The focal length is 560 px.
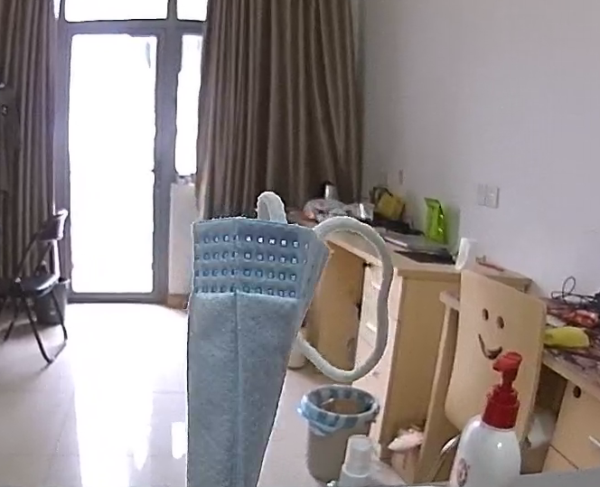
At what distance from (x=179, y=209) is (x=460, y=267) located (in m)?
2.377

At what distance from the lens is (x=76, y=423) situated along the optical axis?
6.719 ft

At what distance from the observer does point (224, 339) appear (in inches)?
3.40

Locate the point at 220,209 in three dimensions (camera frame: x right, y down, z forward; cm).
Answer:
(-52.9, -23.7, 377.4)

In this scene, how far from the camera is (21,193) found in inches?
134.15

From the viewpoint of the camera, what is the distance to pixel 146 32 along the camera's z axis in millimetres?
3710

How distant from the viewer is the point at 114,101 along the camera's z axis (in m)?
3.724

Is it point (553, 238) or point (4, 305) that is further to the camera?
point (4, 305)

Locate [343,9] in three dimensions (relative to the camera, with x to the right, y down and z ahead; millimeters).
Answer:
(369, -1719, 3826)

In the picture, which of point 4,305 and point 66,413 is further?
point 4,305

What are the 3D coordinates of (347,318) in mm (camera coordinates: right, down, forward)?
(233, 360, 2706)

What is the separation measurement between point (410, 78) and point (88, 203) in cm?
232.8

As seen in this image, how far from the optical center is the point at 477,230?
246.2cm

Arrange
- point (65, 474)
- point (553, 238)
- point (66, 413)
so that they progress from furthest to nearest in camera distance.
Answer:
point (66, 413), point (553, 238), point (65, 474)

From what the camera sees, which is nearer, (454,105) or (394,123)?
(454,105)

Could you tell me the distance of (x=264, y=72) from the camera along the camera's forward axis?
148.22 inches

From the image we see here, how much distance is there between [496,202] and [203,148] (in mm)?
2080

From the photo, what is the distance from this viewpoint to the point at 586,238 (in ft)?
5.753

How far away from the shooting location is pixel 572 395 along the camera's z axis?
3.380 feet

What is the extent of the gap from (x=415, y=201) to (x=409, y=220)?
0.375 feet

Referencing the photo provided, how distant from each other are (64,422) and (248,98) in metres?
2.490

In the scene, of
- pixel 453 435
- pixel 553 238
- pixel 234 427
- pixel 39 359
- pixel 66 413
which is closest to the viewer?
pixel 234 427

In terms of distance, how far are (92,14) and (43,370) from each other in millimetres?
2572
